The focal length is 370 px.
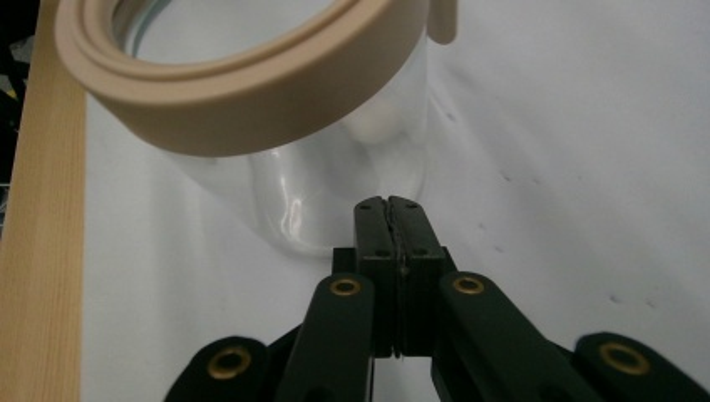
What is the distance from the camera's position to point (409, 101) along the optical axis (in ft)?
0.540

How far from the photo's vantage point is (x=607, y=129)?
14.7 centimetres

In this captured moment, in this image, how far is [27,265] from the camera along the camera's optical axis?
7.22 inches

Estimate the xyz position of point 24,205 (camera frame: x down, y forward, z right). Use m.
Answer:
(0.003, 0.204, -0.186)

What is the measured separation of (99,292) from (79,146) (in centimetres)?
11.0

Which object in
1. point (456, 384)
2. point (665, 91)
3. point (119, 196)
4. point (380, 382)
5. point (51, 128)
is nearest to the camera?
point (456, 384)

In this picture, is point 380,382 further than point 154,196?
No

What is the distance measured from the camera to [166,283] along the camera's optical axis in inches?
5.98

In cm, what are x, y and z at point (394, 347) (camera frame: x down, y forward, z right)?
(3.2, 8.0, 0.9)

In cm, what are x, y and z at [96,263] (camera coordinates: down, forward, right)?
(2.8, 16.2, -11.6)

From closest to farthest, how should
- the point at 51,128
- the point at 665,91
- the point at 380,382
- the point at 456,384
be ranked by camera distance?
the point at 456,384, the point at 380,382, the point at 665,91, the point at 51,128

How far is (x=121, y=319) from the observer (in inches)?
5.85

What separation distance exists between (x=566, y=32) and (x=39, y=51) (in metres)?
0.348

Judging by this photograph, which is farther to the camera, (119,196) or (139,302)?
(119,196)

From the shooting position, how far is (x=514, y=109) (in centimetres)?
15.9

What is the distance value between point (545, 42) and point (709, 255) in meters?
0.110

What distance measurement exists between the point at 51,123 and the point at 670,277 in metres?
0.327

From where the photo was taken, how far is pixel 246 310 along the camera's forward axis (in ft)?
0.462

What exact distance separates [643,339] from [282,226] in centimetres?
13.2

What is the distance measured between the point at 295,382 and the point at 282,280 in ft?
0.322

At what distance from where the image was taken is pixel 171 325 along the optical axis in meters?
0.144

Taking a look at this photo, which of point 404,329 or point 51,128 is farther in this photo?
point 51,128

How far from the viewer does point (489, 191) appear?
0.473 feet
